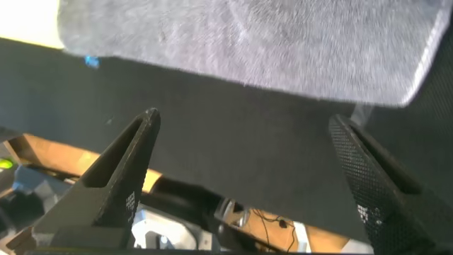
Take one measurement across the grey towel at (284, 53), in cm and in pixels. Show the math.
Physical span ≈ 32.1 cm
Opposite edges: (71, 53), (434, 53)
Span in the image = 434 - 71 = 363 px
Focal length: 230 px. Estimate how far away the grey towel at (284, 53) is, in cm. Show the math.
Depth = focal length × physical span / span in the image = 230 × 32.1 / 363 = 20.3 cm
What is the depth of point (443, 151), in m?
0.194
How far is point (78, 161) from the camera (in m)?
1.911
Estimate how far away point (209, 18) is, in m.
0.191
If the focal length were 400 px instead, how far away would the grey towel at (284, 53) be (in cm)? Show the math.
Depth = focal length × physical span / span in the image = 400 × 32.1 / 363 = 35.4 cm
